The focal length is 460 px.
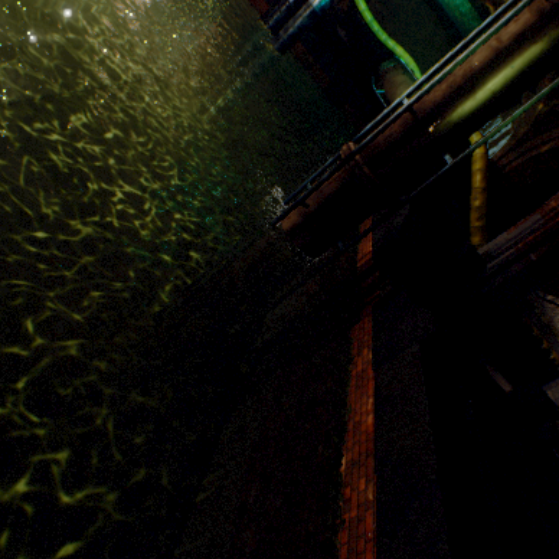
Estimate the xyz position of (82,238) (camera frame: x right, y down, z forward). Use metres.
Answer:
(-4.11, -0.89, 10.51)

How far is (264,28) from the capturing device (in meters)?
19.0

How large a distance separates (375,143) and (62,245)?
675 centimetres

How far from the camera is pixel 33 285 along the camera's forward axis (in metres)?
8.97

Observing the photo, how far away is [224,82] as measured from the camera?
21.1 meters

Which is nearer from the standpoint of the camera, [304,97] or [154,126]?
[154,126]

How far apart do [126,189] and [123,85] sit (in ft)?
16.6

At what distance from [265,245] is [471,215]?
21.7 ft

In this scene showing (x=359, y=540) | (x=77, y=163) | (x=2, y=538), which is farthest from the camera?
(x=77, y=163)

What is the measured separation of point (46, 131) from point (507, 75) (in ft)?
34.0

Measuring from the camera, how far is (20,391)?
7.46m

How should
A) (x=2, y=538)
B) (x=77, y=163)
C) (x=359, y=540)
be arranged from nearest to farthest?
(x=359, y=540) → (x=2, y=538) → (x=77, y=163)

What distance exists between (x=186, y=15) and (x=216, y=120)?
523 centimetres

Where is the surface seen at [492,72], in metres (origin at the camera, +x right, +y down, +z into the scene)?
(2.91, -2.83, 5.95)

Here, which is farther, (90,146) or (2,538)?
(90,146)

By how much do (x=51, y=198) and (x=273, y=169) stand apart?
39.4 ft

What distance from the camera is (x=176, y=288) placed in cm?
1127

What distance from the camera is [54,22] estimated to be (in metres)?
13.8

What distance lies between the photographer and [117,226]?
11311 mm

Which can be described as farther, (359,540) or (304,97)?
(304,97)

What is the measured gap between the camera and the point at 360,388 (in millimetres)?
5894

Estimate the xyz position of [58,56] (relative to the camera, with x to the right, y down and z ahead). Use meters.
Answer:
(-5.92, -6.09, 13.49)

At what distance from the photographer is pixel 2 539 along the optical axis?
605 centimetres
